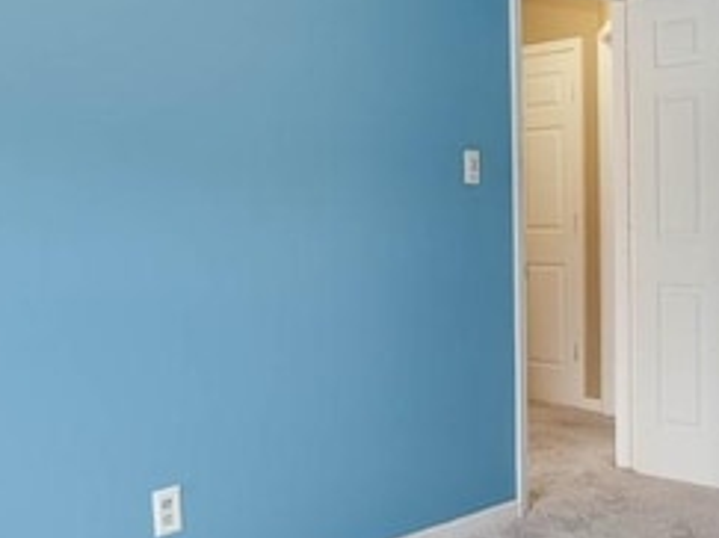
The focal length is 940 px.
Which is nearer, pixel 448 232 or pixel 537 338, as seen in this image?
pixel 448 232

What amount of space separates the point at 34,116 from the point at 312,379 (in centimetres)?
112

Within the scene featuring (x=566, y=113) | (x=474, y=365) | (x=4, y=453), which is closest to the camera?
(x=4, y=453)

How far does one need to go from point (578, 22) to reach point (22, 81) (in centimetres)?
347

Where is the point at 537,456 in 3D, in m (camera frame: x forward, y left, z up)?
(4.24, -0.80, -0.83)

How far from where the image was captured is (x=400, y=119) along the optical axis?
3022 mm

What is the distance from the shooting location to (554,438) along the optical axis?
14.8 ft

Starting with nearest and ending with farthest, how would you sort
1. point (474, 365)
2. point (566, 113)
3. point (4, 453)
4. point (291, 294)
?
1. point (4, 453)
2. point (291, 294)
3. point (474, 365)
4. point (566, 113)

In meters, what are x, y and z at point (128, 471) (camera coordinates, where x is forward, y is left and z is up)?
(2.49, 0.59, -0.51)

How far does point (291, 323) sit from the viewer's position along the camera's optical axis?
279 cm

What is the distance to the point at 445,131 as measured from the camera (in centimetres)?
316

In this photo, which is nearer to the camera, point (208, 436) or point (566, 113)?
point (208, 436)

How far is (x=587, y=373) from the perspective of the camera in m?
5.08

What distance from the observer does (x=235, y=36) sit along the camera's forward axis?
2.60m

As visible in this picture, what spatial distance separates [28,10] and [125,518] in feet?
4.25

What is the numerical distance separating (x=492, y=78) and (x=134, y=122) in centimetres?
140

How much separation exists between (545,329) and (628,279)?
144cm

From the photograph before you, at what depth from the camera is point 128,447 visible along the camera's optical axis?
98.0 inches

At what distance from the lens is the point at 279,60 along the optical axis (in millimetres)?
2703

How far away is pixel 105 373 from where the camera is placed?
2432mm

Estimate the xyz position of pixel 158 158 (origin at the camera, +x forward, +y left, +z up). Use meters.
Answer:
(2.48, 0.53, 0.30)

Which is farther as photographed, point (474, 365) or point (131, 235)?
point (474, 365)

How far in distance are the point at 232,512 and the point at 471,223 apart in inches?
49.6
